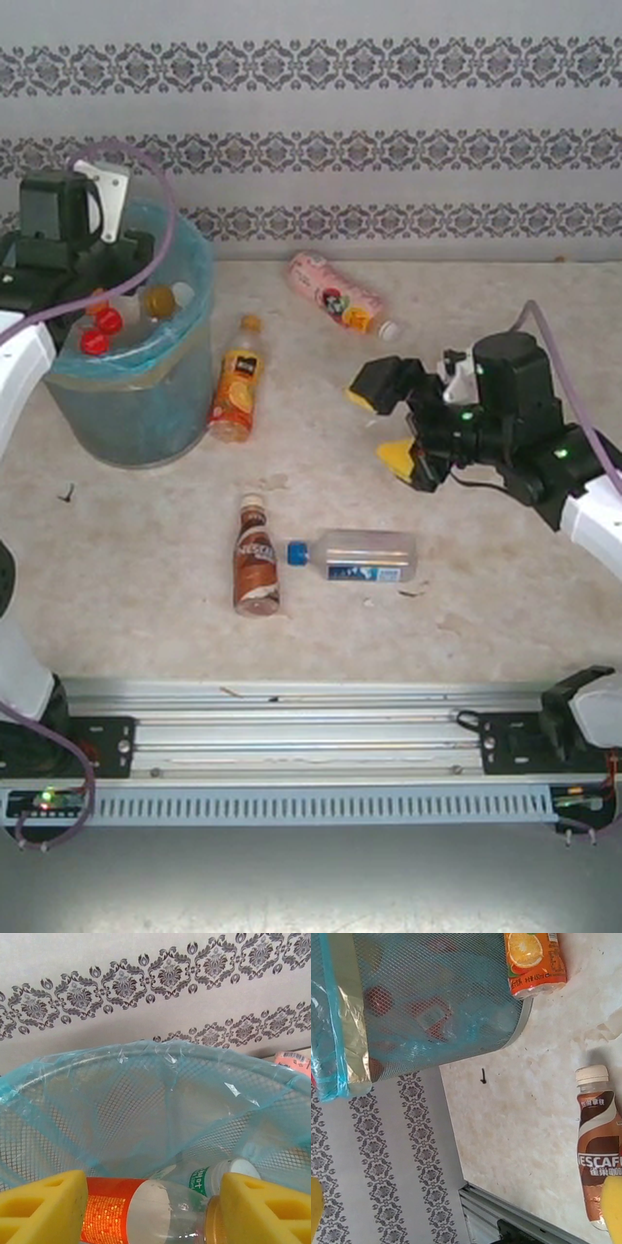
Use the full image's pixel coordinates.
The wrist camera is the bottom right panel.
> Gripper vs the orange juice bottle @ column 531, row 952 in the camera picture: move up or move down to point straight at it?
up
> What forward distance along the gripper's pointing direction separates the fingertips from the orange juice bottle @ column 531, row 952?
0.266 m
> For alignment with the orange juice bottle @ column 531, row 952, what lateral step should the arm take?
right by 0.078 m
